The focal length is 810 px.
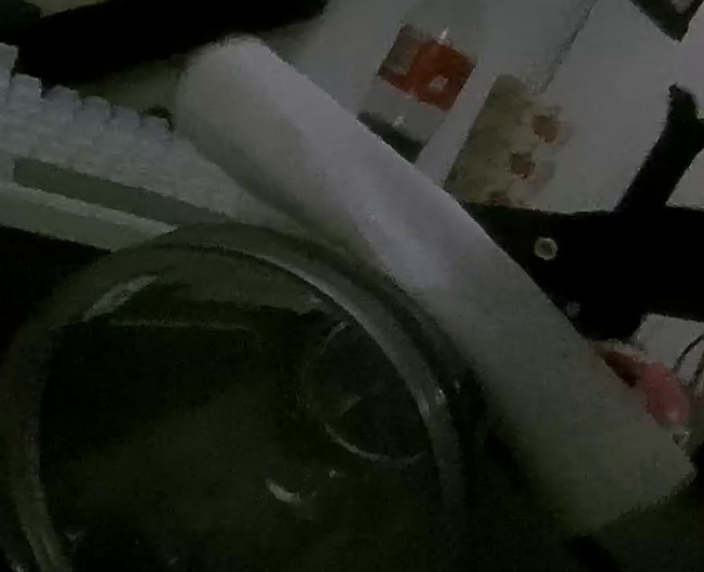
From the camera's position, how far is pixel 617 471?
0.163 metres

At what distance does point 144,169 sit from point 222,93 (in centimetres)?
20.9

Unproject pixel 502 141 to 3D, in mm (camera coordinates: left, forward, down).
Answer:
(-125, 671, -122)

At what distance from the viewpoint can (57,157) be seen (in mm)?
346

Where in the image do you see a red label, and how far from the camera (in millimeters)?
(435,60), 578 millimeters

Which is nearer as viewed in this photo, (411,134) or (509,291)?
(509,291)

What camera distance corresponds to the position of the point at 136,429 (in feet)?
0.472

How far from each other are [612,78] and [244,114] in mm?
794

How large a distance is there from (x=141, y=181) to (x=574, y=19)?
59.9cm

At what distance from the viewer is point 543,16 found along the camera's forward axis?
792 millimetres

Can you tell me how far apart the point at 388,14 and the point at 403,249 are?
1.893ft

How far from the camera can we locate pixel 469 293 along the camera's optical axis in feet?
0.571

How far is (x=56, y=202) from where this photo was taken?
1.038ft

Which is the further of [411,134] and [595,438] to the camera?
[411,134]

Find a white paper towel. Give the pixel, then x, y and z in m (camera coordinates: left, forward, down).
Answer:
(404, 255), at (-0.011, 0.178, -0.007)

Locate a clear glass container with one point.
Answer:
(231,481)

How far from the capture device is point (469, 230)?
0.593 ft

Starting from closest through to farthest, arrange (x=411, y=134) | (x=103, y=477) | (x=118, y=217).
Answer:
(x=103, y=477) → (x=118, y=217) → (x=411, y=134)

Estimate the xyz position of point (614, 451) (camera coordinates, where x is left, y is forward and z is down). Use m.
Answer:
(-0.056, 0.164, 0.034)

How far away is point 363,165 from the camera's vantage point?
0.613 feet
